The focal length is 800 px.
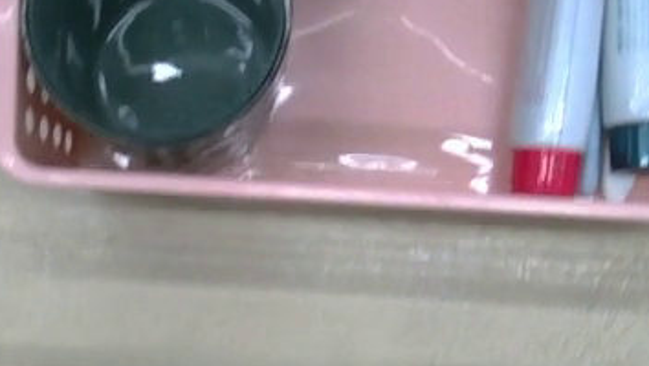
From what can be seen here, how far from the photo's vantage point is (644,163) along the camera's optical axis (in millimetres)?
330

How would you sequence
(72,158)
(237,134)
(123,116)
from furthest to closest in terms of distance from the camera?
(123,116) > (72,158) > (237,134)

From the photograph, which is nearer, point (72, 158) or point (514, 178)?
point (72, 158)

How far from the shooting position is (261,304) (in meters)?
0.348

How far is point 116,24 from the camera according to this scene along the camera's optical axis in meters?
0.342

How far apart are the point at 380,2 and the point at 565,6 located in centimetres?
7.7

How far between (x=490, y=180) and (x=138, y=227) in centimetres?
15.6

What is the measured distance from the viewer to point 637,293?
0.363 meters

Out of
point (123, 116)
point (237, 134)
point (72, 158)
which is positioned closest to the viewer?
point (237, 134)

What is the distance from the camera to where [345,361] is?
13.74 inches

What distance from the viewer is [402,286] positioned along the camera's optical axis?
35.4cm

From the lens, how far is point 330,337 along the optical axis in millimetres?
349

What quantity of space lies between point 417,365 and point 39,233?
0.178 meters

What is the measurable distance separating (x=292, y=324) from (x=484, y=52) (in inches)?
5.74

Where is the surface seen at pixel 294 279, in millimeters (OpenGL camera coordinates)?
(-14, -43, -351)

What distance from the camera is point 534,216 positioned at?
1.188 feet

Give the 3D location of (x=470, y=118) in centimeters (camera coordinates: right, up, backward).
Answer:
(6.2, 2.7, -36.2)

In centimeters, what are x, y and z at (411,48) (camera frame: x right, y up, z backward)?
(3.7, 5.8, -36.3)

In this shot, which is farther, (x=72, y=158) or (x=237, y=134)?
(x=72, y=158)

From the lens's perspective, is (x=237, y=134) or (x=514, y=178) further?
(x=514, y=178)

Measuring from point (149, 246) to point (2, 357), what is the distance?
83mm

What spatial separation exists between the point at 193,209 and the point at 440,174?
11.0 centimetres

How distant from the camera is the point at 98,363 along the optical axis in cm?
34.0
